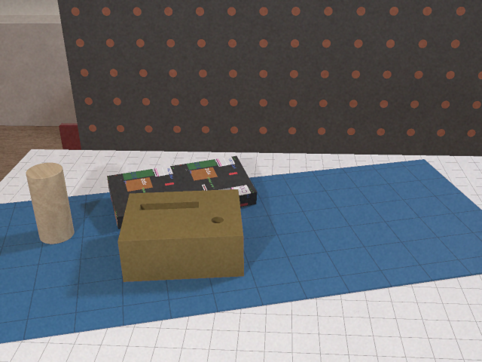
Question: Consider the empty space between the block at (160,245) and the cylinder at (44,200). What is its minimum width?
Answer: 7.1 cm.

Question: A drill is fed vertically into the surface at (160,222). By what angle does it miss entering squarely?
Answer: 0°.

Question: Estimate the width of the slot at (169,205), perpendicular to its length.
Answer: 1.4 cm.

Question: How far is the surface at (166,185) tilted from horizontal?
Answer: 10°.

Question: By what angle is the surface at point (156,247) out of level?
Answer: 90°.

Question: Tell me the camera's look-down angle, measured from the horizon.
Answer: 28°.

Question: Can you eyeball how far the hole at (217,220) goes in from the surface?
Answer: 0.6 cm.

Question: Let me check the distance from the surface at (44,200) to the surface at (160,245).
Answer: 15.3 cm.

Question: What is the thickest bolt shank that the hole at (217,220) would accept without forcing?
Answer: 1.3 cm.

